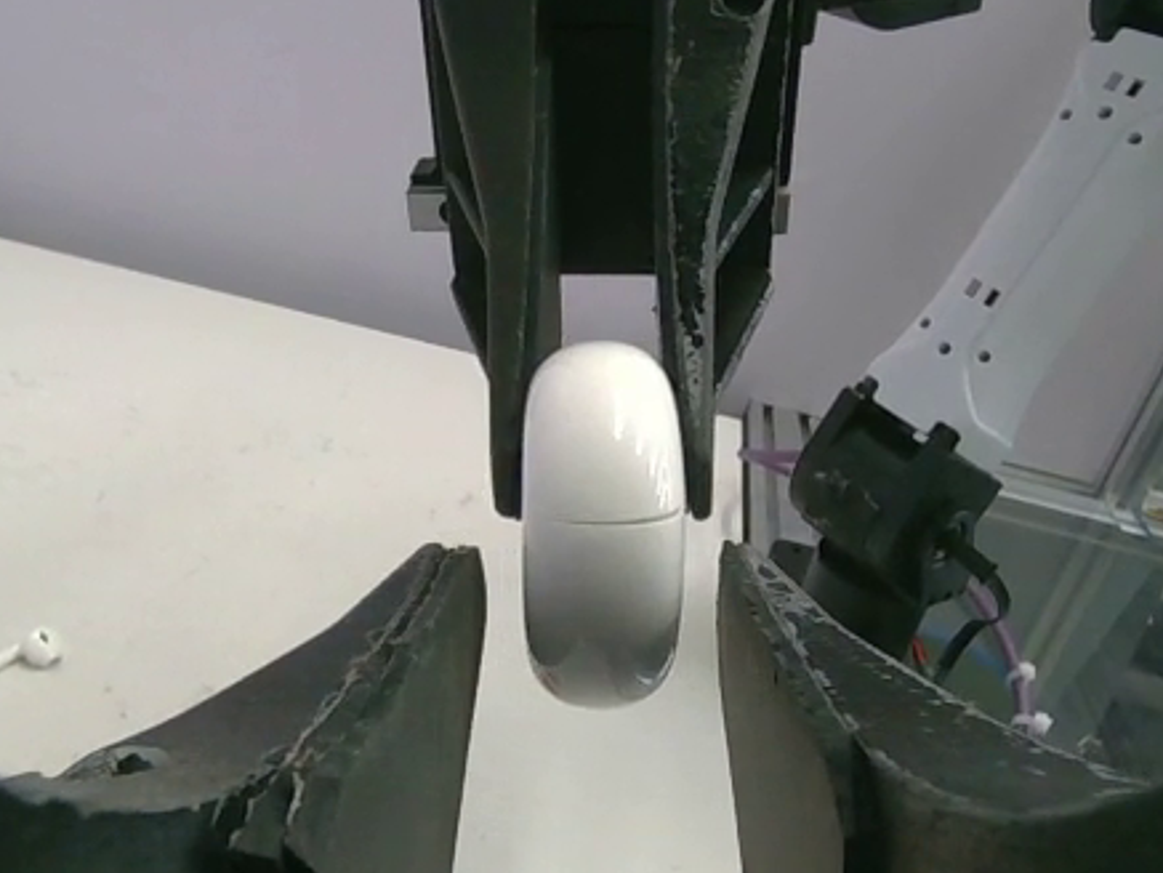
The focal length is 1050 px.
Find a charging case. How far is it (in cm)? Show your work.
Location: (608, 525)
Edges: (604, 342), (604, 703)
Span in the image = 703 - 342 = 361 px
True span ≈ 4.6 cm
Depth = focal length · true span / span in the image = 1050 · 4.6 / 361 = 13.4 cm
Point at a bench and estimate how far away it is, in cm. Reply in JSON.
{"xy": [91, 432], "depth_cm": 59.4}
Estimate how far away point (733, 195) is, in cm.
17.9
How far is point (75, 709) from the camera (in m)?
0.42
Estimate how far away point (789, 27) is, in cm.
17.6
